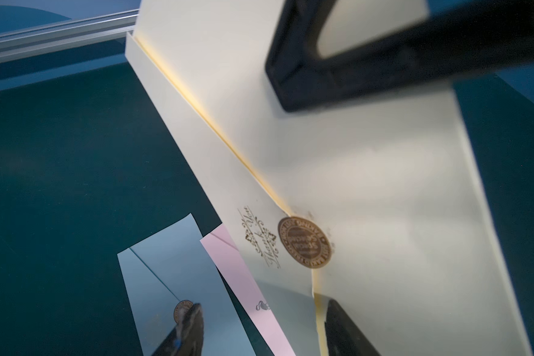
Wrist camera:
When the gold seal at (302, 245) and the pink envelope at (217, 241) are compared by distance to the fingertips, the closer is the gold seal.
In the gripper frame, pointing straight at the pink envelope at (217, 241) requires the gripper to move down.
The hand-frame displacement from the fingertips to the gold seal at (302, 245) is 1.6 cm to the right, 2.8 cm up and 0.6 cm forward.
